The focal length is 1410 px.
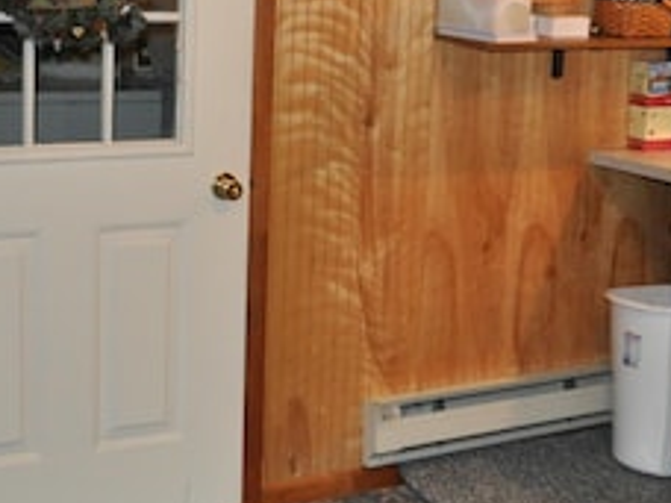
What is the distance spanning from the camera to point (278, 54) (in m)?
3.59

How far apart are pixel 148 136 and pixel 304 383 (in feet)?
2.70

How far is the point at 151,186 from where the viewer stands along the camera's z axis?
137 inches

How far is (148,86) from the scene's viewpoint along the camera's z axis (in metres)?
3.45

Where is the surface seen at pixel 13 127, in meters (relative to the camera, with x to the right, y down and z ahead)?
(-0.76, -0.29, 3.31)

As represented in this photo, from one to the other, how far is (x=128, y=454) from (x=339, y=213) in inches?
32.5

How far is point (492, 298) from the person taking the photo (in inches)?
162

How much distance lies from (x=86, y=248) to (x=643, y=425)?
5.53 ft

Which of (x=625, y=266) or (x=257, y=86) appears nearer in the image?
(x=257, y=86)

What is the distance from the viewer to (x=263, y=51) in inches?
139

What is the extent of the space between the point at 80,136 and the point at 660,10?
1.65 metres

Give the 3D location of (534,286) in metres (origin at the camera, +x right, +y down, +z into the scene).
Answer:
(0.59, 0.10, 4.18)

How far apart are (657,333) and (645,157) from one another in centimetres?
50

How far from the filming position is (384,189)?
385 centimetres

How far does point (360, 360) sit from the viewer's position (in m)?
3.91

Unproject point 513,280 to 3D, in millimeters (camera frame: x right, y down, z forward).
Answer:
(520, 84, 4137)

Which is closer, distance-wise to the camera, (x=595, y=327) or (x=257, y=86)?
(x=257, y=86)

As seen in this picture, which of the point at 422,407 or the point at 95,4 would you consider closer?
the point at 95,4

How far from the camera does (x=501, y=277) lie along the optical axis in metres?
4.11

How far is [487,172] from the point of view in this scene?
401 cm

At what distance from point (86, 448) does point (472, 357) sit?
1164 mm
